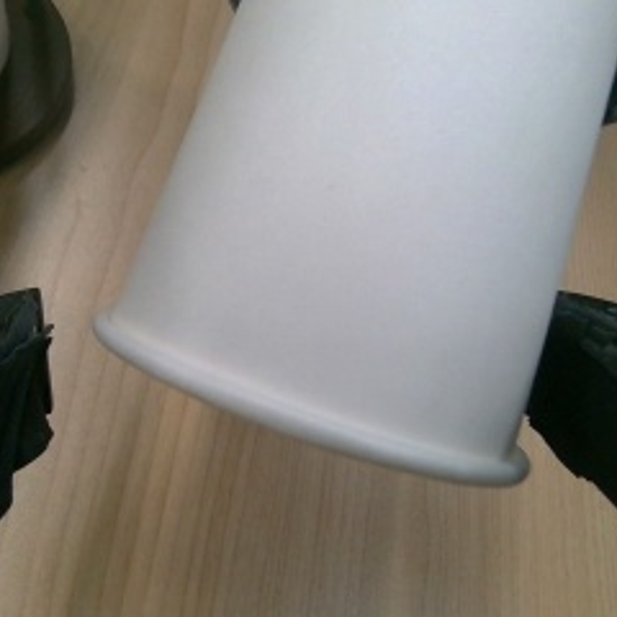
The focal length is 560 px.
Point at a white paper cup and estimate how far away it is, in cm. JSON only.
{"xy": [335, 302], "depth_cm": 5.8}
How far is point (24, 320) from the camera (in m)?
0.08
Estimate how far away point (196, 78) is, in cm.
23.3
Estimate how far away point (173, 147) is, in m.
0.22
